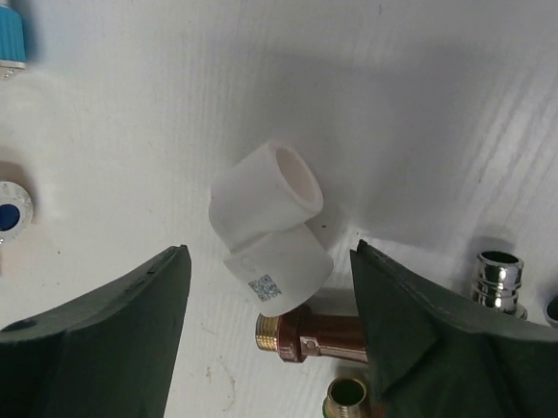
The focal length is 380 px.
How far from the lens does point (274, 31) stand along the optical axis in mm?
143

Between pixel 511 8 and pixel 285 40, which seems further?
pixel 285 40

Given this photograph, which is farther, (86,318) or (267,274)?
(267,274)

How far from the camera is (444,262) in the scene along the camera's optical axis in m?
0.158

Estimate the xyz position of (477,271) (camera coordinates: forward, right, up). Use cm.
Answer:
(14.5, 7.7, -2.4)

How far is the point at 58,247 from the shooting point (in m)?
0.233

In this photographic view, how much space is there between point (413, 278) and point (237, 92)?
0.102 meters

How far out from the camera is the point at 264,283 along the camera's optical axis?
0.480ft

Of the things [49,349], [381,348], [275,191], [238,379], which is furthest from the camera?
[238,379]

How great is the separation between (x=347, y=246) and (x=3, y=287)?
0.852 ft

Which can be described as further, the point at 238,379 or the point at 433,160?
the point at 238,379

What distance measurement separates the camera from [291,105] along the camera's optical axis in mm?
152

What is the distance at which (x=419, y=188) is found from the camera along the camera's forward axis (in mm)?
149

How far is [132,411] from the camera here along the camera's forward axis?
90 millimetres

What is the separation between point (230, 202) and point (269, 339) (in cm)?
7.4

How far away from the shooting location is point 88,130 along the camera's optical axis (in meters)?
0.189

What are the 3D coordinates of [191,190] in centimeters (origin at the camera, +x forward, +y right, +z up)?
(18.4, -4.3, 0.9)

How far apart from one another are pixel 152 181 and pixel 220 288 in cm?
6.8

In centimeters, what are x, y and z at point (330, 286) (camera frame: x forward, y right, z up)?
(18.1, 2.5, -3.7)

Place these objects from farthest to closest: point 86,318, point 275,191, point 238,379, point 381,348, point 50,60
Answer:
point 238,379 → point 50,60 → point 275,191 → point 381,348 → point 86,318

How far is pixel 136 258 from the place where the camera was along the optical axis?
210 mm

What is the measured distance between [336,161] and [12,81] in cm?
17.4

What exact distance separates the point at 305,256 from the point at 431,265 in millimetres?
57
